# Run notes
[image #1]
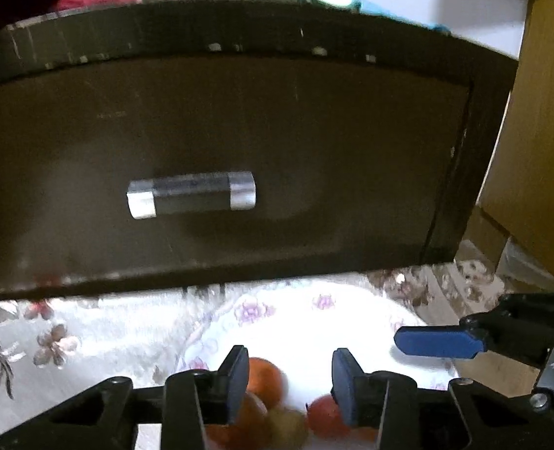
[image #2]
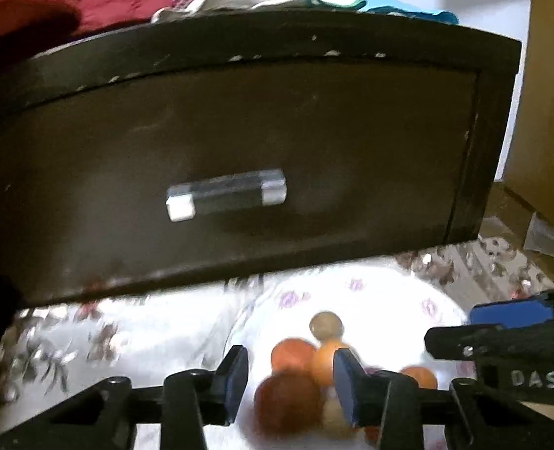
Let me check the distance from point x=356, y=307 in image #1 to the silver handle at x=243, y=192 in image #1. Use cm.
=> 12 cm.
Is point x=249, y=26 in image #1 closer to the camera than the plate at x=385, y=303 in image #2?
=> Yes.
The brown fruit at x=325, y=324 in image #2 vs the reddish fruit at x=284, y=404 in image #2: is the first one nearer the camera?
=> No.
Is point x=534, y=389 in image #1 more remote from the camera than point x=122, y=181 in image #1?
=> No.
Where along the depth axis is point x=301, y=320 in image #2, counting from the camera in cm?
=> 27 cm.
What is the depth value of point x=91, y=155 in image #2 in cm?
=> 25 cm.
